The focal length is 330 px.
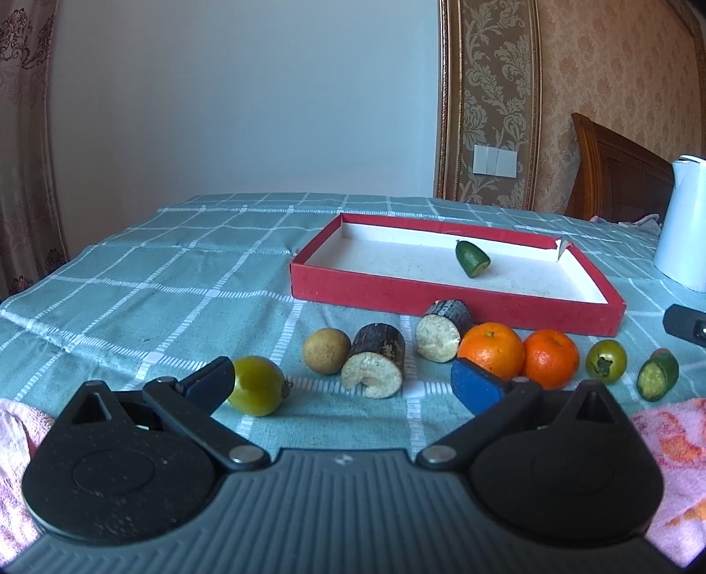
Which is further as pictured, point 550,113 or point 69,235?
point 550,113

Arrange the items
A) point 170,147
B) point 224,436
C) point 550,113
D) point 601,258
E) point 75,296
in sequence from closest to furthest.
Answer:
1. point 224,436
2. point 75,296
3. point 601,258
4. point 170,147
5. point 550,113

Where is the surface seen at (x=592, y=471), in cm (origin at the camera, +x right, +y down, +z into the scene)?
(5.0, 3.8, 4.3)

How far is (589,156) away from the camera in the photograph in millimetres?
905

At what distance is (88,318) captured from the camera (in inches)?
9.44

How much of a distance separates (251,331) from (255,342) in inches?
0.59

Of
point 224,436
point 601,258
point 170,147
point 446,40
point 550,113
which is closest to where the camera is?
point 224,436

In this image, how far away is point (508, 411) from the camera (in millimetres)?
74

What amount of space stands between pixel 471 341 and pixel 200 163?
909 mm

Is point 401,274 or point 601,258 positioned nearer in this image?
point 401,274

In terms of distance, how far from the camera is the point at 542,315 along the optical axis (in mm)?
237

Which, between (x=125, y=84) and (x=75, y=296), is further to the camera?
(x=125, y=84)

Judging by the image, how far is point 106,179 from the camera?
2.617 feet

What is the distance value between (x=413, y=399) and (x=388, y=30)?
3.185 feet

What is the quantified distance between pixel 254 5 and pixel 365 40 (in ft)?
1.139

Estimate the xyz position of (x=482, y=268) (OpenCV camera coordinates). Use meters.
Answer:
(0.150, -0.012, 0.333)

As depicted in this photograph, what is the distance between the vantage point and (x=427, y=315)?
0.710ft

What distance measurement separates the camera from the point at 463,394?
0.119 metres

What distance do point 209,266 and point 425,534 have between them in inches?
14.22

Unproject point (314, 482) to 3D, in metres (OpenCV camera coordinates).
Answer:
(-0.005, 0.037, 0.052)

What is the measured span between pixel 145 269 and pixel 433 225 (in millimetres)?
367

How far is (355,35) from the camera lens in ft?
2.455

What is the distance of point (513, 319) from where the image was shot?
0.246m
